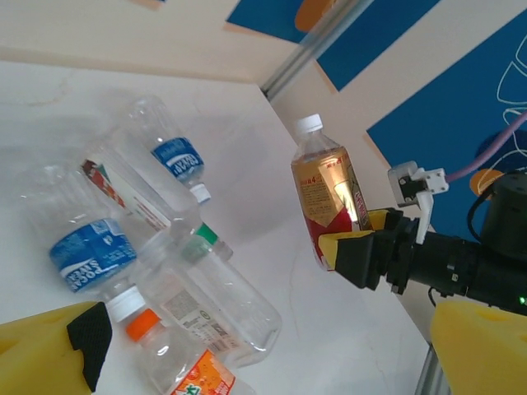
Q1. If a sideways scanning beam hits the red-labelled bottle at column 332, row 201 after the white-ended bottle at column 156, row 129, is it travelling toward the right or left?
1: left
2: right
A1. 2

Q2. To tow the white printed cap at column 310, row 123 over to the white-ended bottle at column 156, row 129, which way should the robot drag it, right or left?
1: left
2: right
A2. 1

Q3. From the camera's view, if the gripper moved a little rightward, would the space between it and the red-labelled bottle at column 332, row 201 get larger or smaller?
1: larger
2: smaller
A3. 2

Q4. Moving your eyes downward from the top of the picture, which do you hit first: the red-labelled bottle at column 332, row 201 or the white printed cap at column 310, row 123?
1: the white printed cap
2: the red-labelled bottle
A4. 1

